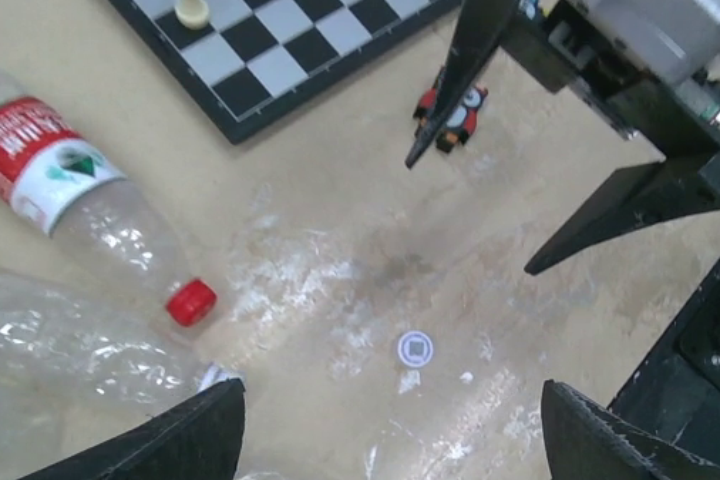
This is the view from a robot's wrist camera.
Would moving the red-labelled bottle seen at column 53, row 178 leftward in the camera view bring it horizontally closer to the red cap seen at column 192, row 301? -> no
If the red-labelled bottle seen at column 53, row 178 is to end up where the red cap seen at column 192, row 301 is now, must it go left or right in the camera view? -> right
